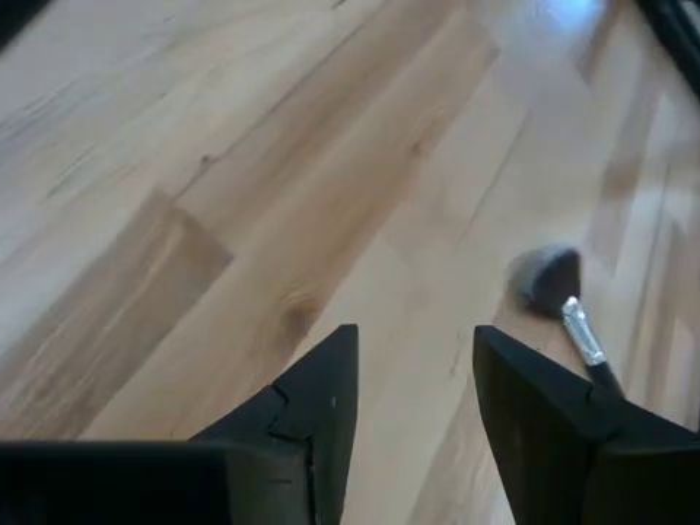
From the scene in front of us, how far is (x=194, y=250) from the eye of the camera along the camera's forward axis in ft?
0.63

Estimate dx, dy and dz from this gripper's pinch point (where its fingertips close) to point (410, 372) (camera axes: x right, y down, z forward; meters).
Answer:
(0.014, 0.034, 0.123)

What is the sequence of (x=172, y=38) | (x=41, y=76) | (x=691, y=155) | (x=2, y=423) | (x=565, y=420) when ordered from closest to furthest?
(x=565, y=420) < (x=2, y=423) < (x=41, y=76) < (x=172, y=38) < (x=691, y=155)

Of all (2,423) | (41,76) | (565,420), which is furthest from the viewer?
(41,76)

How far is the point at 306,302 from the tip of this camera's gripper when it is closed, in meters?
0.11

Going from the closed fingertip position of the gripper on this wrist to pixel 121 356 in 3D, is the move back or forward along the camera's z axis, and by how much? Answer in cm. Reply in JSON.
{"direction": "forward", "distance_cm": 6.0}

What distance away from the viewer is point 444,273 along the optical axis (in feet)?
0.85

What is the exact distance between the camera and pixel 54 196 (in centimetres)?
17.1

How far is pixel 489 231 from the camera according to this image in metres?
0.29

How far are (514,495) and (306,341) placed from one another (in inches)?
5.27

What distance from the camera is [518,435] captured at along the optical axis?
0.08m

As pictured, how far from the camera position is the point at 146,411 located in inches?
6.64

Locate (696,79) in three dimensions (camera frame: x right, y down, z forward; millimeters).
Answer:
(424, -224, 551)

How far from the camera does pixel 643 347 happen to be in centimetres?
35.3

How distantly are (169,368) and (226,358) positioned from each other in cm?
2.1

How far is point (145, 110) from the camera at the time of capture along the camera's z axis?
19.5 centimetres

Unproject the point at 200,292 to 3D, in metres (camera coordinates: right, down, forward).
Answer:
(-0.058, 0.012, 0.189)

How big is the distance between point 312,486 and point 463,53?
0.32 meters

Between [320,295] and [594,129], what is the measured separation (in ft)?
1.04

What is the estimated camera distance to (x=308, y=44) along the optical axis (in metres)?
0.25

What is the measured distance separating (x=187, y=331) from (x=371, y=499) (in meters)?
0.11

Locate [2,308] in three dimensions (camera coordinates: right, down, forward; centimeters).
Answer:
(-11.0, 1.5, 15.5)

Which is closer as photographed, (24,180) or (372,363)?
(24,180)

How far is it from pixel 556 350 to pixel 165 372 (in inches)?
9.21

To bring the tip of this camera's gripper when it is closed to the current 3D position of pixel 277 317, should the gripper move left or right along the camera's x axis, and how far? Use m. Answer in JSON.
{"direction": "left", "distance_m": 0.047}

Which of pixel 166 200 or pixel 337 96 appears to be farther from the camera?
pixel 337 96

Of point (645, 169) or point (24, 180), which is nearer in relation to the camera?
point (24, 180)
